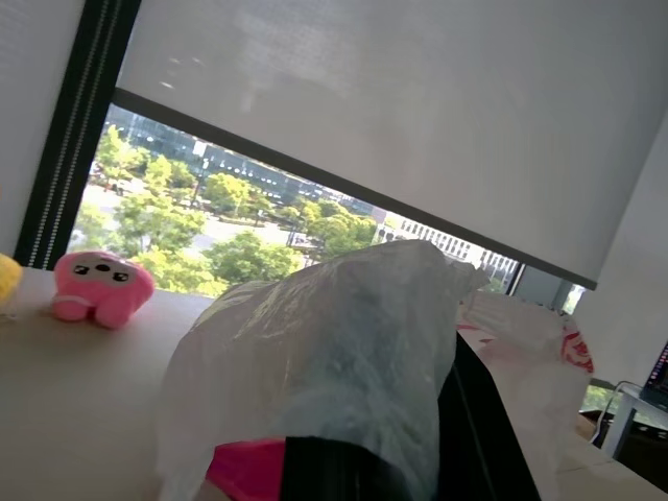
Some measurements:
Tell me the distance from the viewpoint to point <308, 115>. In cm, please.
~81cm.
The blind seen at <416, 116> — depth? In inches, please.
~35in.
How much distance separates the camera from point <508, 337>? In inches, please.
~6in.
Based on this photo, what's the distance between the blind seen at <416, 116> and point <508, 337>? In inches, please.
~33in.
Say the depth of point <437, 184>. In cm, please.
~97cm.
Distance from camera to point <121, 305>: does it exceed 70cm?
No.
